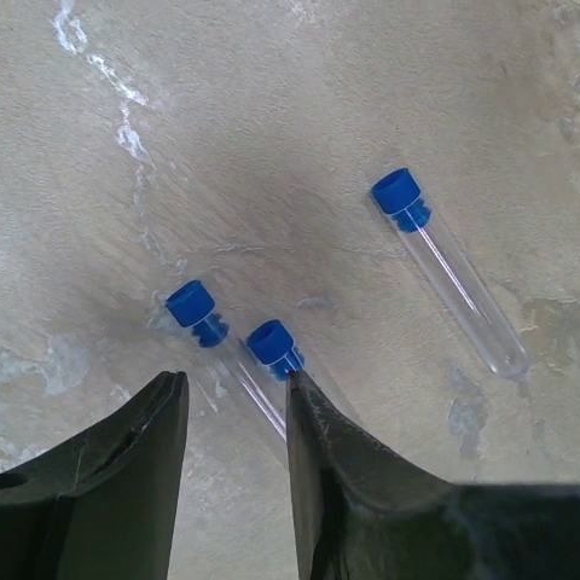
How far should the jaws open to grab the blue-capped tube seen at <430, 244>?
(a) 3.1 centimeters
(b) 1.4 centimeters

(b) 1.4 centimeters

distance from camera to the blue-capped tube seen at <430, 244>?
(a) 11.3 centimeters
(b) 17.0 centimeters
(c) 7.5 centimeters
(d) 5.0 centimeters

(b) 17.0 centimeters

